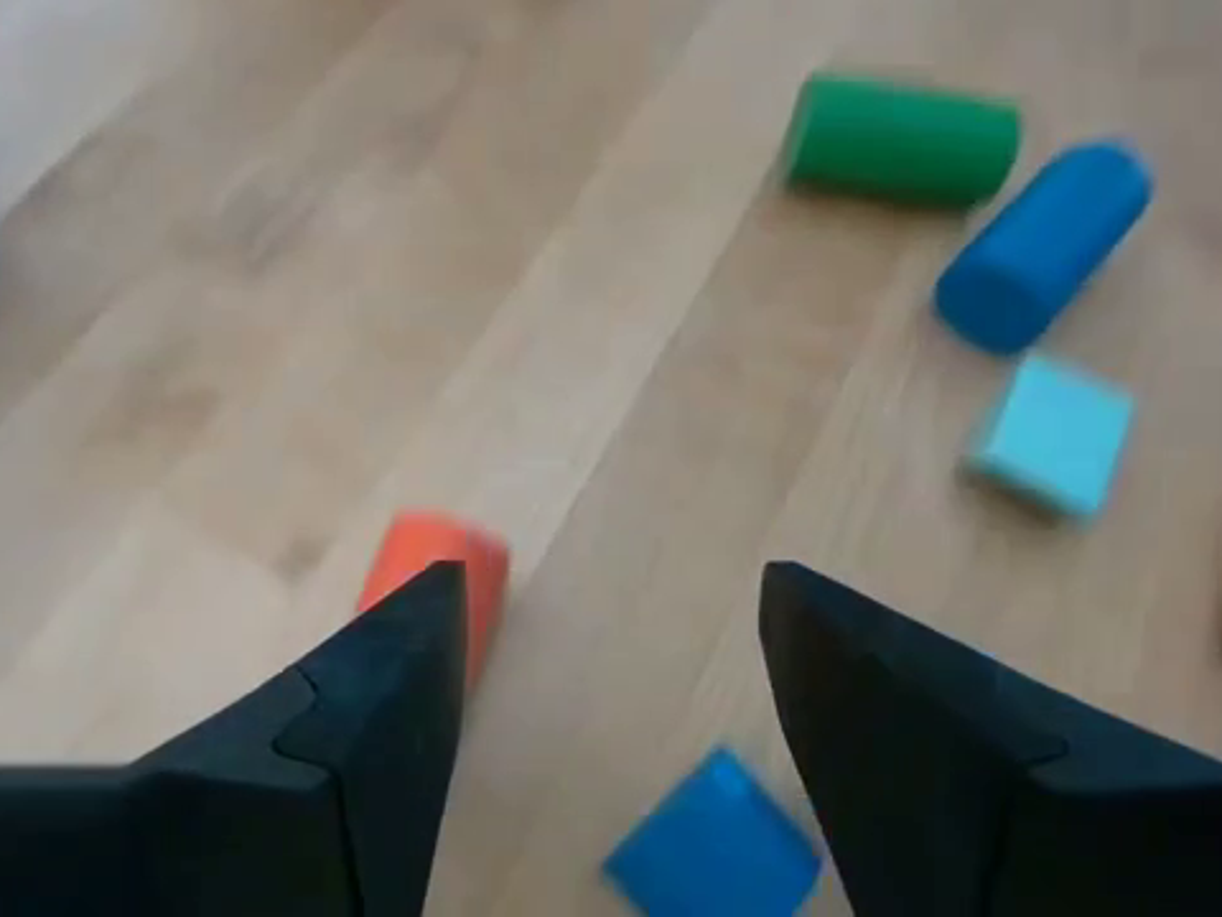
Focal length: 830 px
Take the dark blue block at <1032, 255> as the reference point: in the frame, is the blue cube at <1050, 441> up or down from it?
Down.

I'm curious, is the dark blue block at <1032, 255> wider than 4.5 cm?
No.

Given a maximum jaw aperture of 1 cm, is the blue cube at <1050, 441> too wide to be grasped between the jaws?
Yes.

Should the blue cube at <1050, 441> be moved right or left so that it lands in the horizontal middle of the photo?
Left.

